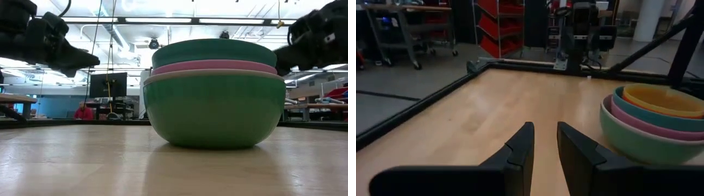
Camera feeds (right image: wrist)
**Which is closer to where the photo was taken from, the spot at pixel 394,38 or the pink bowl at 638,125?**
the pink bowl at 638,125

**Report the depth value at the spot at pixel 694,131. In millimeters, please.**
approximately 249 mm

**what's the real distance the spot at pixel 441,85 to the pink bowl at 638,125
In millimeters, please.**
approximately 2605 mm

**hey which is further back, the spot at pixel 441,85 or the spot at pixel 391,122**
the spot at pixel 441,85

